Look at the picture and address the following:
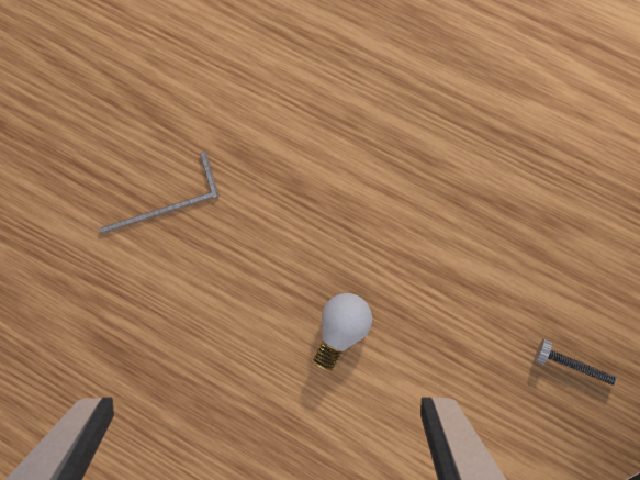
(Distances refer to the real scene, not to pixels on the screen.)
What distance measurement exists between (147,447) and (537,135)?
258 mm

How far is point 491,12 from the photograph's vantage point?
1.212 feet

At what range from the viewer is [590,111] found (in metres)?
0.361

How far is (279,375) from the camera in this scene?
0.380 meters

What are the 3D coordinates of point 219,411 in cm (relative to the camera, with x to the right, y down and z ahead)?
(-5.3, 9.0, 38.4)

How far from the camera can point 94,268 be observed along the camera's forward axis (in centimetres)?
39.6

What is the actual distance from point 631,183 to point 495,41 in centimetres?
9.6

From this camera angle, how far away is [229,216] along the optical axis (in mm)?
386

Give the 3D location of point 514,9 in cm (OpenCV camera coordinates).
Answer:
(9.7, -11.5, 36.8)

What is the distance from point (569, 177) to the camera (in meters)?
0.362

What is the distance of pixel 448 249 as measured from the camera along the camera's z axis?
14.54 inches

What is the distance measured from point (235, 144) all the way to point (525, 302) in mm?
168

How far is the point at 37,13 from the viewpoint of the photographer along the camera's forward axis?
1.327 ft

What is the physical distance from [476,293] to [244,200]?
0.128 meters
